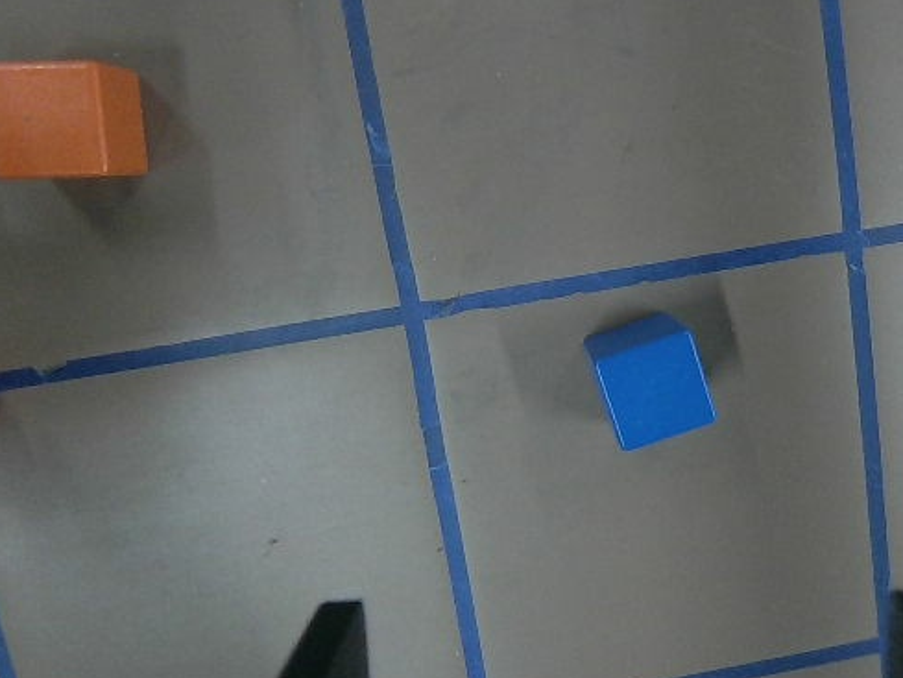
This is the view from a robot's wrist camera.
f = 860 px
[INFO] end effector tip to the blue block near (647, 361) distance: 25.1 centimetres
